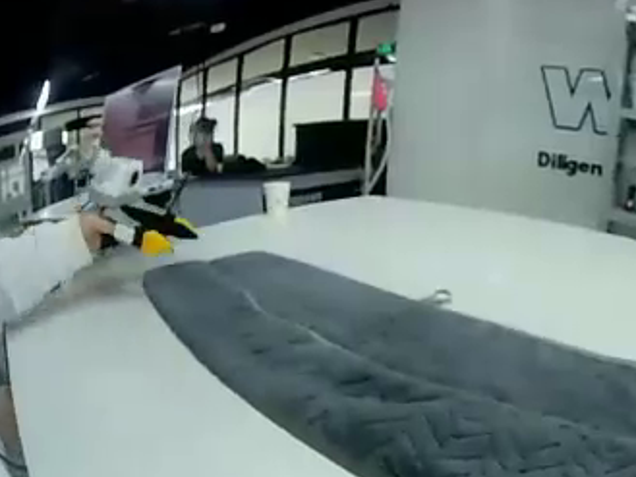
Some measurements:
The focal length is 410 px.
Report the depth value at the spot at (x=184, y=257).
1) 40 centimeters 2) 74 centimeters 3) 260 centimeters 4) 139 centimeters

2

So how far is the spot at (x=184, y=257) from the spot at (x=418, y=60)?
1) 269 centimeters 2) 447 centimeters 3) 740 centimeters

1

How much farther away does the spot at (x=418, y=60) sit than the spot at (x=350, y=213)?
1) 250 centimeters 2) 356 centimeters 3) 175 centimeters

3

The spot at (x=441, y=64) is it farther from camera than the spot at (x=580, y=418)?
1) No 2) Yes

2

